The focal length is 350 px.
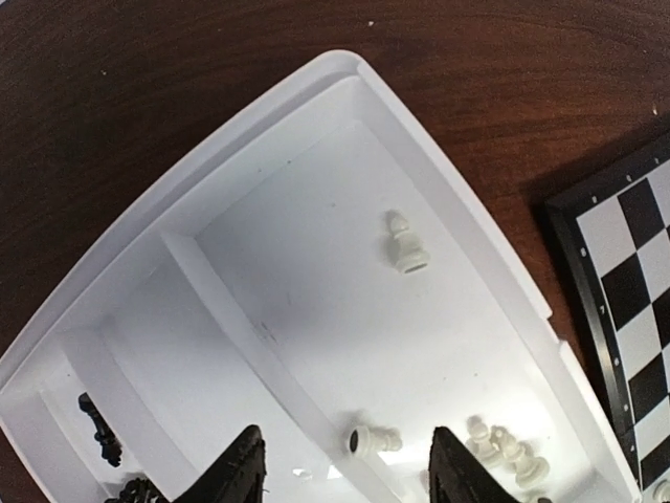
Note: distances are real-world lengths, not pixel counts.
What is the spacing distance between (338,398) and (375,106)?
129 millimetres

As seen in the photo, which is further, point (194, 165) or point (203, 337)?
point (203, 337)

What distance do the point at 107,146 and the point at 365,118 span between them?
0.484 ft

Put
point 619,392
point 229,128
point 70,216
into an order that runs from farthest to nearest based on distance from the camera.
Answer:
point 70,216 > point 619,392 > point 229,128

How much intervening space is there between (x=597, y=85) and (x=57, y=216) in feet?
1.13

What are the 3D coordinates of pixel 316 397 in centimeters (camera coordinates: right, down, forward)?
(-1.3, 6.4, 15.7)

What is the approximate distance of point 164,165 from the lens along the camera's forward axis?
6.46 inches

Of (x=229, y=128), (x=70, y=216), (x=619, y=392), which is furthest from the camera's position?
(x=70, y=216)

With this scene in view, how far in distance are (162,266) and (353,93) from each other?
12.0cm

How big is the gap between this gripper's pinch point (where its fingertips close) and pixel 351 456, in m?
0.06

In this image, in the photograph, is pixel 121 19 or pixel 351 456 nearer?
pixel 351 456

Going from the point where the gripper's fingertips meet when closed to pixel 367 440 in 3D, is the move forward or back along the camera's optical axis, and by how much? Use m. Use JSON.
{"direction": "forward", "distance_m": 0.053}

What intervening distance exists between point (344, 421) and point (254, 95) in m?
0.17

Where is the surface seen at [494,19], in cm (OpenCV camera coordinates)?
(9.0, -14.5, 16.4)

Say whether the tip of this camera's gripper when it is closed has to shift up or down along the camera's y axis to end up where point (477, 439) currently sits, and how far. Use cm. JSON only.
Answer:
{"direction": "down", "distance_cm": 3.5}

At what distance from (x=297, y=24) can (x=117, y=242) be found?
14.7cm

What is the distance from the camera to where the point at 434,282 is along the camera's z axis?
0.16m

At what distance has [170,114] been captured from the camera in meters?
0.17

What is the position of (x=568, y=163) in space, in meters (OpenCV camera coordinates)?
(0.123, -0.053, 0.162)

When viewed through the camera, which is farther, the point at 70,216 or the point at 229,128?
the point at 70,216

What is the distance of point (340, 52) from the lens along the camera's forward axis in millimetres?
122

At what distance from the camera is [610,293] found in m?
0.14

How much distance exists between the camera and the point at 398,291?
0.516 ft

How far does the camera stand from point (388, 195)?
158 mm

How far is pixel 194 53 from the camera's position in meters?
0.17

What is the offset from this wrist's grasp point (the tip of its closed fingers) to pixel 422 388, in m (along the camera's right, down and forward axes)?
(0.035, 0.006, 0.063)

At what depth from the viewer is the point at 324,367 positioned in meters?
0.16
